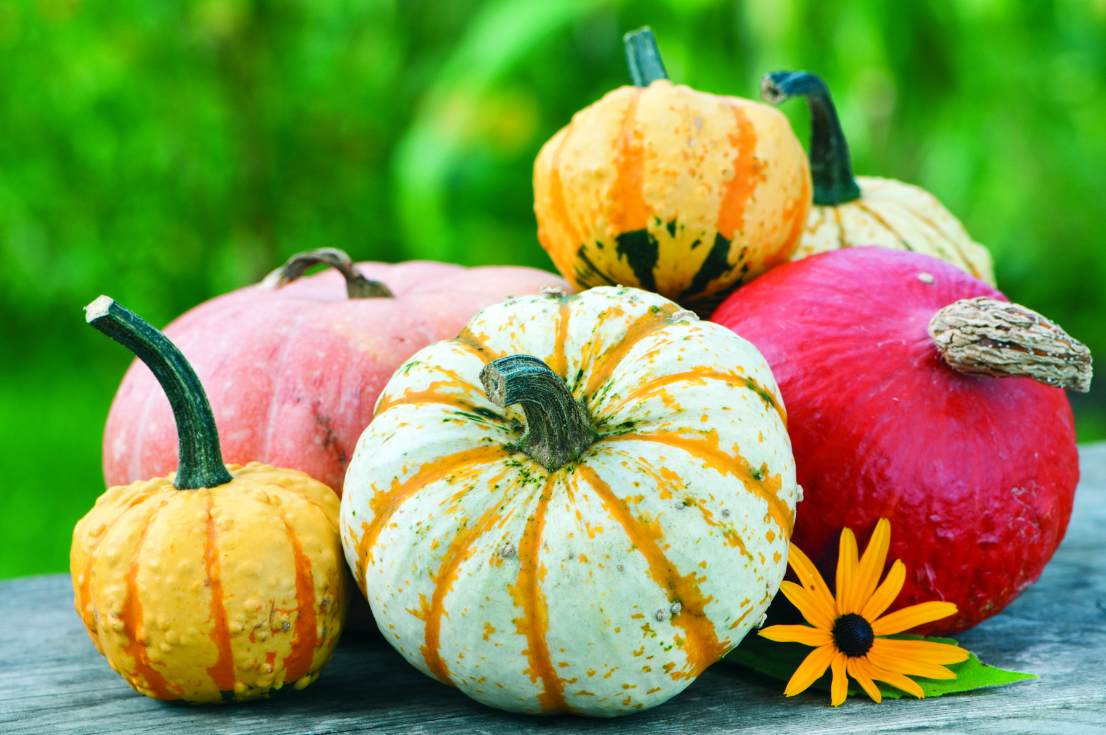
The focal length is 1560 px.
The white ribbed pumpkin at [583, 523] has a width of 0.15 meters.
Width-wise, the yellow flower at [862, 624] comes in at 0.07 meters.
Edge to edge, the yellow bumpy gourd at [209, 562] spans 0.09 meters.
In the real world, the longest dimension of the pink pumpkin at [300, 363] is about 0.20 meters.
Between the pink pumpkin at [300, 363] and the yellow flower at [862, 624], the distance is 0.25 meters.
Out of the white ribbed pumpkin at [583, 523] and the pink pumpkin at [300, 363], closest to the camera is the white ribbed pumpkin.
